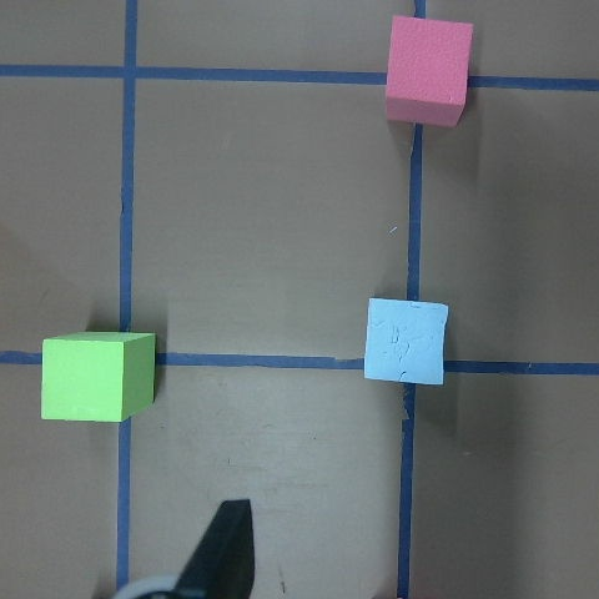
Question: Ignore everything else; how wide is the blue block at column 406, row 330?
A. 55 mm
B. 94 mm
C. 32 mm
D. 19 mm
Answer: A

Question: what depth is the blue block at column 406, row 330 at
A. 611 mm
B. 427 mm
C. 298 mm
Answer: B

